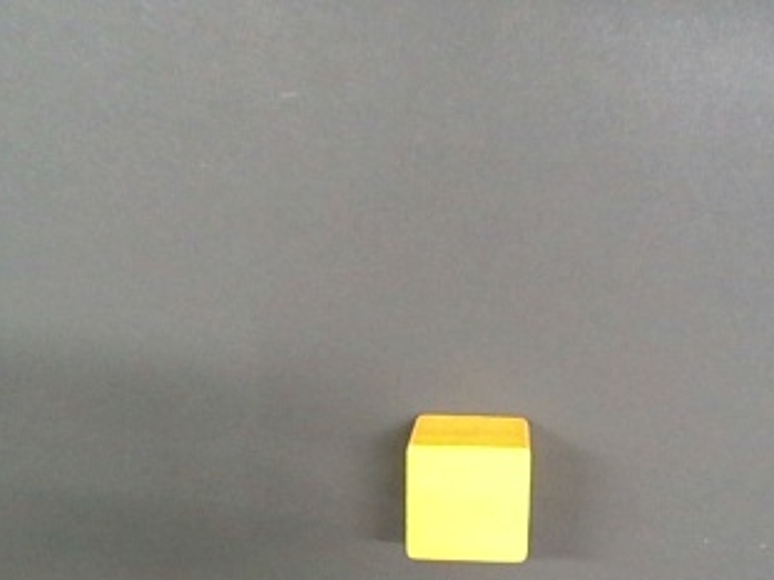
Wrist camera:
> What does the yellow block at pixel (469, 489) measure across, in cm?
~5.4 cm
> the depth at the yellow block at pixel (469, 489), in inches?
~15.7 in
